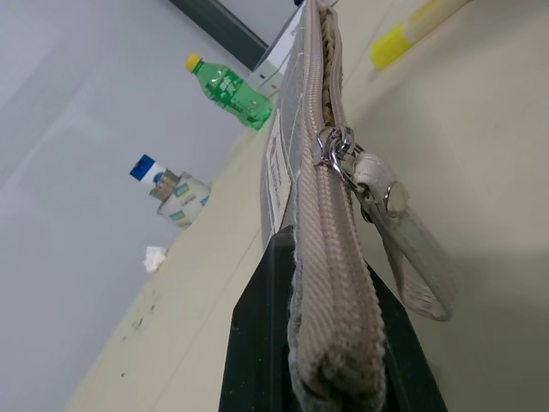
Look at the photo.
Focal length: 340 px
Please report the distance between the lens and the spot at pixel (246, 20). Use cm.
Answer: It's about 92.5 centimetres away.
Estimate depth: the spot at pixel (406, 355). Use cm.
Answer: Maybe 6.1 centimetres.
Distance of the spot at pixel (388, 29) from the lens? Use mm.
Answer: 322 millimetres, roughly.
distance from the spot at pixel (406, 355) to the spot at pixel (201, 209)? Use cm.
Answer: 53.9 centimetres or so.
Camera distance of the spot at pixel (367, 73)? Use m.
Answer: Maybe 0.306 metres.
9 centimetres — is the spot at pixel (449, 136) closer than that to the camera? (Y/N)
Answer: N
